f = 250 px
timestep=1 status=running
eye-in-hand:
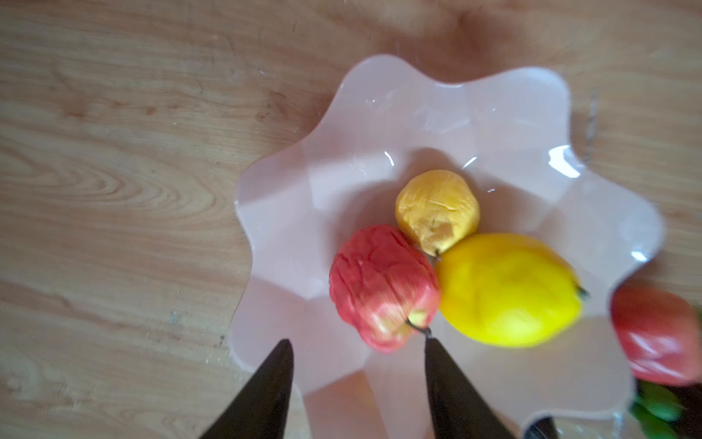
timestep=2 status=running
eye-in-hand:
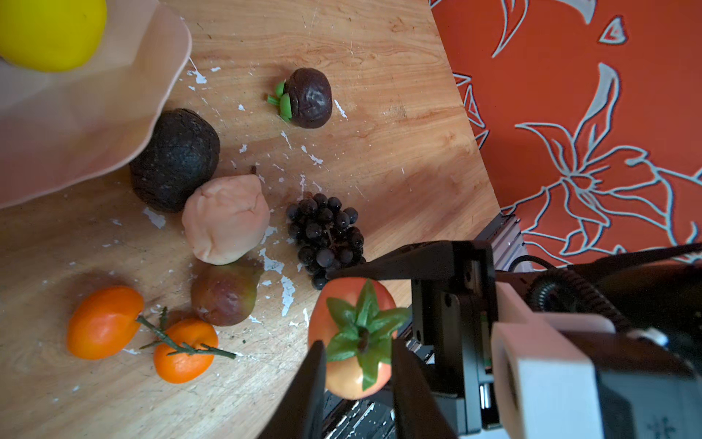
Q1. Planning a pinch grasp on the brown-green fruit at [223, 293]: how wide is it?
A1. 5.1 cm.

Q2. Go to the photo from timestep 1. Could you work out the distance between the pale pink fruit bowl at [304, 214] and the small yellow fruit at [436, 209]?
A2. 9.2 cm.

